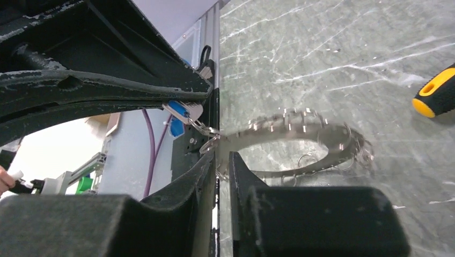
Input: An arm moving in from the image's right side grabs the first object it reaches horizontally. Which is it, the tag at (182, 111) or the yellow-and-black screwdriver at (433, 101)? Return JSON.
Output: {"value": "the yellow-and-black screwdriver"}
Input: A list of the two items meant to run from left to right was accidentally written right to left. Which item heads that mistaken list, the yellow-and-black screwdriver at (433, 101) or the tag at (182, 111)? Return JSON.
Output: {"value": "the yellow-and-black screwdriver"}
